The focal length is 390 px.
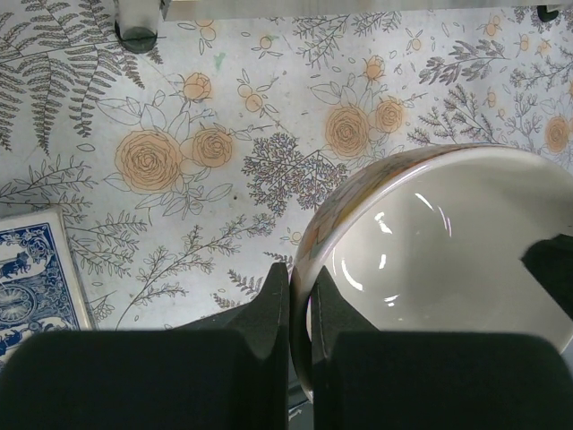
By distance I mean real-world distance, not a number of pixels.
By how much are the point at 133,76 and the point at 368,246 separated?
0.177 m

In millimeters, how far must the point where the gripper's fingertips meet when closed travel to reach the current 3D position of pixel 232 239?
135

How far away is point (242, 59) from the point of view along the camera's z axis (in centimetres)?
26.3

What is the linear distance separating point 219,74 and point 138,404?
25.4cm

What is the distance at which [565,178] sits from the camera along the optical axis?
11.7 centimetres

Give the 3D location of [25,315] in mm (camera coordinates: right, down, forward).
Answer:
(-143, 55, 218)

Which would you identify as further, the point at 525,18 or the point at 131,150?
the point at 525,18

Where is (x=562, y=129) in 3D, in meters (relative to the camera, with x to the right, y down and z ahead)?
(0.298, -0.093, 0.395)

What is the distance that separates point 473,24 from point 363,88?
0.131 metres

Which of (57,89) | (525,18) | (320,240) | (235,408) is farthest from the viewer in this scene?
(525,18)

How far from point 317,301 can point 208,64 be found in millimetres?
204

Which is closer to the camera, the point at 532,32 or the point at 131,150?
the point at 131,150

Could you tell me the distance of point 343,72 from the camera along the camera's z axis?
0.955ft

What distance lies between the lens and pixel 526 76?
365 millimetres

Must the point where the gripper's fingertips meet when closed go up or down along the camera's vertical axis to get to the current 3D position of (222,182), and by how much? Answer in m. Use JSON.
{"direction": "up", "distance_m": 0.043}

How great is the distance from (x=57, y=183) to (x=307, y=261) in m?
0.187

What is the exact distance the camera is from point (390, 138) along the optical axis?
315 mm

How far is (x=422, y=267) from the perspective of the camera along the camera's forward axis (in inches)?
6.96

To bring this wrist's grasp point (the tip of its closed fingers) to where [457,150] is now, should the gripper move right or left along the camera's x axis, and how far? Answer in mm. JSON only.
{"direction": "right", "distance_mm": 42}

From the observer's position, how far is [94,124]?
0.236m

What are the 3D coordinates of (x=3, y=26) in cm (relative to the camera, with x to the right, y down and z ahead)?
(-15.1, -10.1, 21.5)

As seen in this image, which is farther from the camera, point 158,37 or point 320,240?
point 158,37

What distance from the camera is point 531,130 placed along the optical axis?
37.6 centimetres

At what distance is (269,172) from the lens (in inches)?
11.00

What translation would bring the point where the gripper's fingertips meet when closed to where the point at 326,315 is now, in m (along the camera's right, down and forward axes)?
(0.002, 0.003, -0.059)

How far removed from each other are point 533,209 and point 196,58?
0.698ft

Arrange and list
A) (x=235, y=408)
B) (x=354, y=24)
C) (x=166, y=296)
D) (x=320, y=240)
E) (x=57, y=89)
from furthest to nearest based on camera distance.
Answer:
1. (x=354, y=24)
2. (x=166, y=296)
3. (x=57, y=89)
4. (x=320, y=240)
5. (x=235, y=408)
